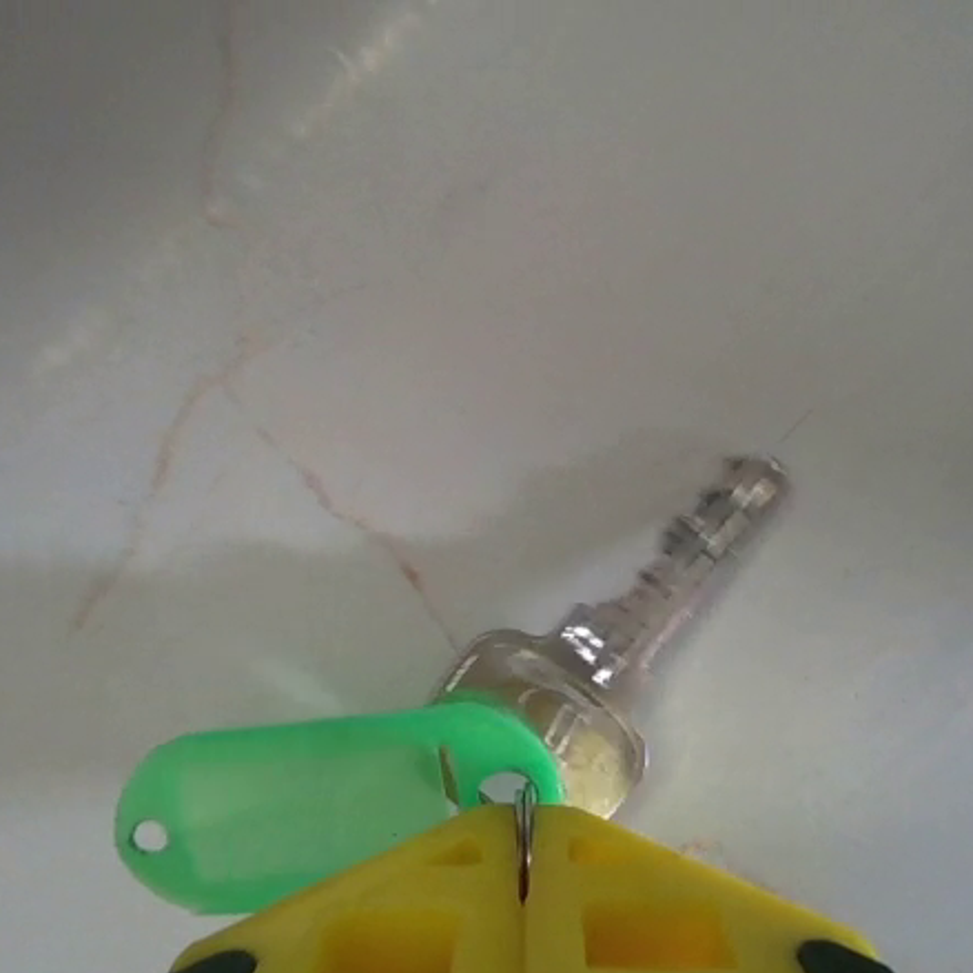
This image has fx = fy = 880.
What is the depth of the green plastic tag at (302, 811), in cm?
10.5
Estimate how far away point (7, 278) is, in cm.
10.9
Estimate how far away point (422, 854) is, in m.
0.080
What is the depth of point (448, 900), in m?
0.072
